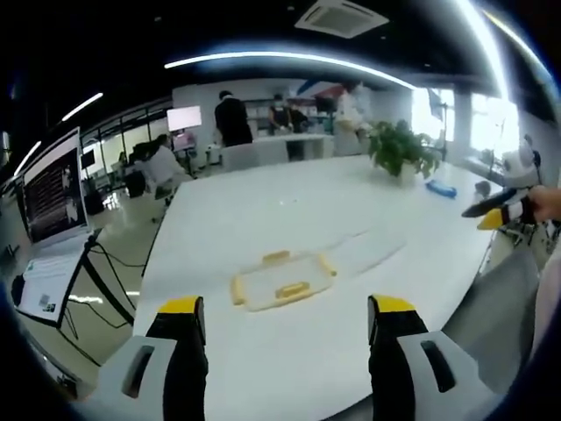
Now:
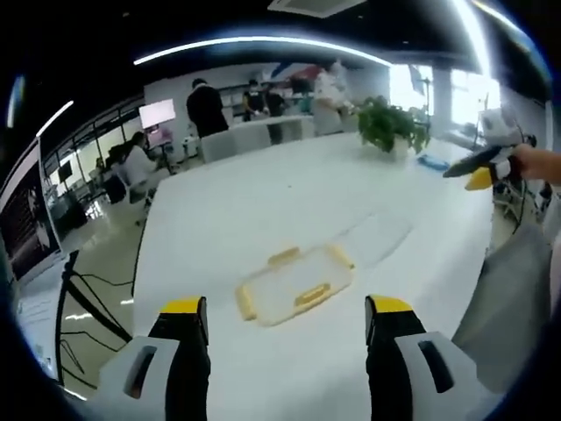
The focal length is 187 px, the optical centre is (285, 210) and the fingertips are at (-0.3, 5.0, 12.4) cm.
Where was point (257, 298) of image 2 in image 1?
[247, 288]
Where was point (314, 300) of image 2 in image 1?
[293, 295]
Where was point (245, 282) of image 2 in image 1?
[239, 275]
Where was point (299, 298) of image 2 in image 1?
[279, 290]
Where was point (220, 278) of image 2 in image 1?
[220, 269]
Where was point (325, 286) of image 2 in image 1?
[304, 284]
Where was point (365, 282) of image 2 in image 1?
[344, 289]
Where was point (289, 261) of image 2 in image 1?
[280, 263]
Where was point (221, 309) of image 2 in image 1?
[216, 293]
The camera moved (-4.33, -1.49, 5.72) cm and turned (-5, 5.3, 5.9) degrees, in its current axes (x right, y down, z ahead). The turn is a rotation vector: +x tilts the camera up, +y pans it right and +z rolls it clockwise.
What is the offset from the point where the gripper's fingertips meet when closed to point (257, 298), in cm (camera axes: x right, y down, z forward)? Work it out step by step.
In image 1: (247, 288)
Lens distortion: small
Without the rotation = (247, 288) rotated by (5, -5.3, -5.9) degrees = (238, 275)
Parallax in y = 275 − 298 = -23 px
Pixels from centre = 275 − 210 = 65 px
Depth = (focal length × move down − pixels from centre × move ahead) ÷ parallax = (187 × (-1.49) − 65 × 5.72) ÷ (-23) = (-278.63 − 371.8) ÷ (-23) = -650.43 ÷ (-23) = 28.3 cm
Right of the camera ≈ -4.6 cm
Down from the camera ≈ 14.6 cm
From the fingertips = (right, down, depth) − fingertips = (-4.6, 14.6, 28.3) − (-0.3, 5.0, 12.4) = (-4.3, 9.6, 15.9) cm
Would the fingertips close on that exact spot? no
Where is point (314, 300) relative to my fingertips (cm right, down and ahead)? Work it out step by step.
In image 1: (293, 295)
Lens distortion: small
Without the rotation = (293, 295) rotated by (5, -5.3, -5.9) degrees = (283, 276)
Parallax in x = 283 − 314 = -31 px
Pixels from centre = 283 − 285 = -2 px
Depth = (focal length × move right − pixels from centre × move ahead) ÷ parallax = (187 × (-4.33) − (-2) × 5.72) ÷ (-31) = (-809.71 − (-11.44)) ÷ (-31) = -798.27 ÷ (-31) = 25.8 cm
Right of the camera ≈ 4.4 cm
Down from the camera ≈ 13.7 cm
From the fingertips = (right, down, depth) − fingertips = (4.4, 13.7, 25.8) − (-0.3, 5.0, 12.4) = (4.7, 8.7, 13.4) cm
Would the fingertips close on that exact spot? no
